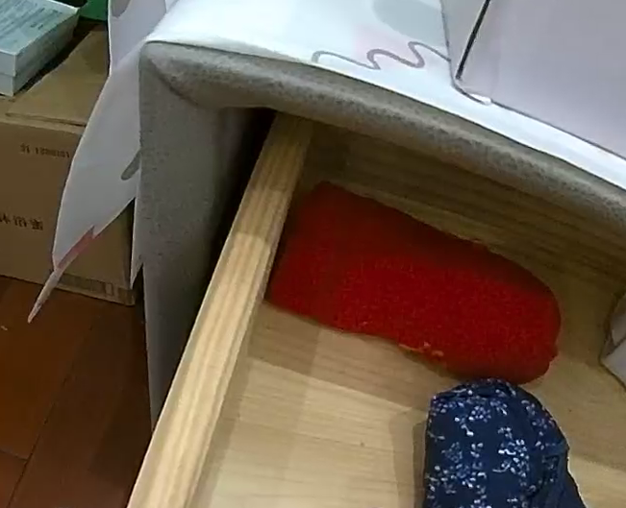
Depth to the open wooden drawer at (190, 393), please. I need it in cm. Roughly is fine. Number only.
16

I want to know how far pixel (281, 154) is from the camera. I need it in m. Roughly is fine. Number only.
0.24

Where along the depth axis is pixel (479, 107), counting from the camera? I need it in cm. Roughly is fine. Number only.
16

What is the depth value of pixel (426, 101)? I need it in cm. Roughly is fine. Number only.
16

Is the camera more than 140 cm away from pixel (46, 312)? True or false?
false

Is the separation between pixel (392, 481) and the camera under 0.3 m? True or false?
true

